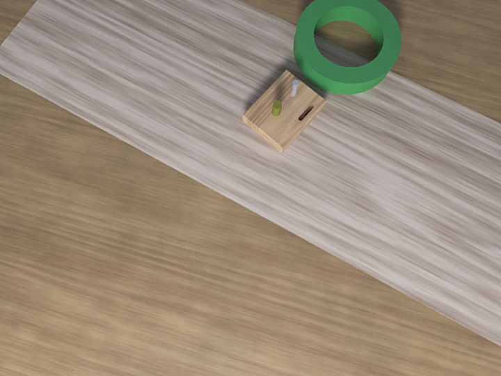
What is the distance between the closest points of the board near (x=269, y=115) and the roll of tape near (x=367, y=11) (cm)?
1.4
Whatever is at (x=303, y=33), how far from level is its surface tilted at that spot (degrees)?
0
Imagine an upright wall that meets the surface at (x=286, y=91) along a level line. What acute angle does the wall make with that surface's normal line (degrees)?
0
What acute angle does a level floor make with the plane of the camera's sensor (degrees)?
14
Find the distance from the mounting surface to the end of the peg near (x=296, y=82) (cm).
2.5
